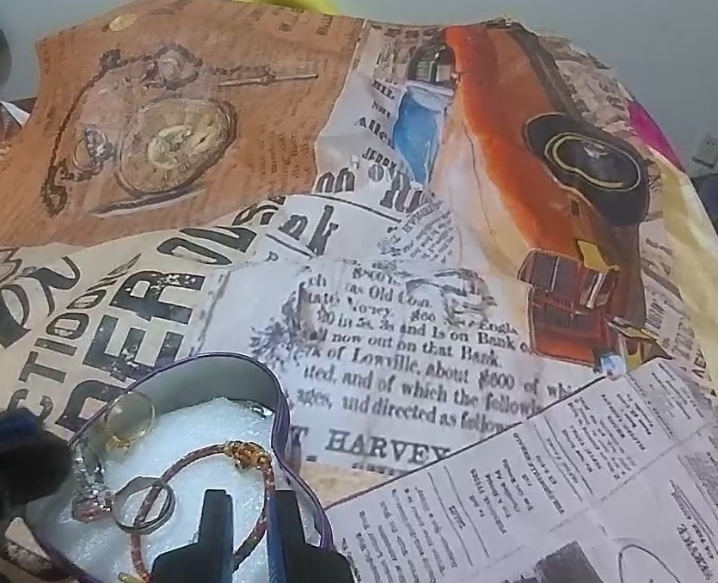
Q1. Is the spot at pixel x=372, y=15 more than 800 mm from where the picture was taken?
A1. Yep

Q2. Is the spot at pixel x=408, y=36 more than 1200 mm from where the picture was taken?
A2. Nope

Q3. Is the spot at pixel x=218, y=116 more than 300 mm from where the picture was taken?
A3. Yep

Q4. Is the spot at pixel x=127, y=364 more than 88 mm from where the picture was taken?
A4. Yep

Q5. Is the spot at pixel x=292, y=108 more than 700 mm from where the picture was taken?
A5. Nope

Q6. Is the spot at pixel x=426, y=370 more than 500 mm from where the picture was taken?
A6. Nope

